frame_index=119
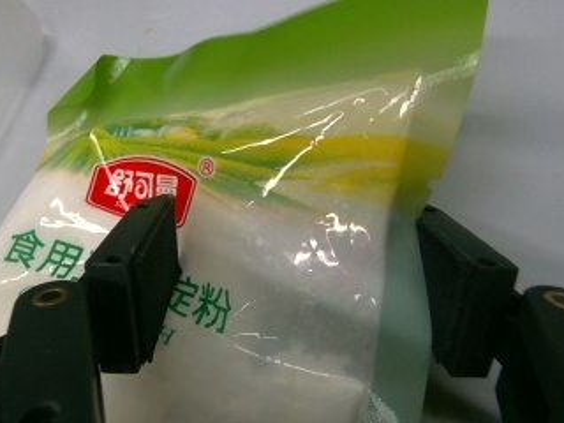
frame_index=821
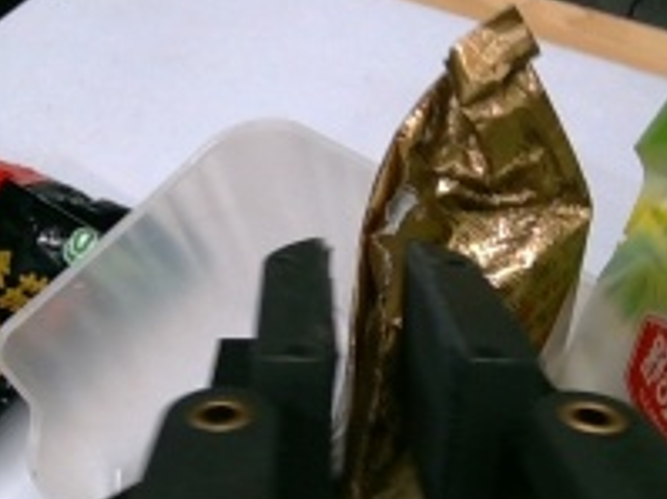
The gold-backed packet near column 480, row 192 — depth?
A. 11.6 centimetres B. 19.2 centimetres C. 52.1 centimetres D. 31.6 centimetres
A
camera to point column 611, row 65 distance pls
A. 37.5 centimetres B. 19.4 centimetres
A
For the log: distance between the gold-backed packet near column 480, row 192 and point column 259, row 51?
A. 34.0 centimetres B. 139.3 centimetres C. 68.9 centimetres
A
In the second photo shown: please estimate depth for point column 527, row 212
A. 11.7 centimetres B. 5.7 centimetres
A
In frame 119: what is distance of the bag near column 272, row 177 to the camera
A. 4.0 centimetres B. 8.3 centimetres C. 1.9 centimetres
B
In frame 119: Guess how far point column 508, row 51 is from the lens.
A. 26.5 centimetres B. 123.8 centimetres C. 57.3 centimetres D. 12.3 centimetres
D
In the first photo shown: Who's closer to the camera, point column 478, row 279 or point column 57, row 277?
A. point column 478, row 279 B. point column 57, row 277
A
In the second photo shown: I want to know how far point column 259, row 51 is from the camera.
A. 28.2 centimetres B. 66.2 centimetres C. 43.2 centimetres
C
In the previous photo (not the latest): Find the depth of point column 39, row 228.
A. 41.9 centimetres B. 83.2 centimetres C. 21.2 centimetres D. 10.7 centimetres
D
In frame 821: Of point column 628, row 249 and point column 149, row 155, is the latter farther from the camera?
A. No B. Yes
B
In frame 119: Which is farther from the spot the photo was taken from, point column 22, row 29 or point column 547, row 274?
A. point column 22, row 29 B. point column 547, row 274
A
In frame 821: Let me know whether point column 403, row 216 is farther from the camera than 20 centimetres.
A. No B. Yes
A
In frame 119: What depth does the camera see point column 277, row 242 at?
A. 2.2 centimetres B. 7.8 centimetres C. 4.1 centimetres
B
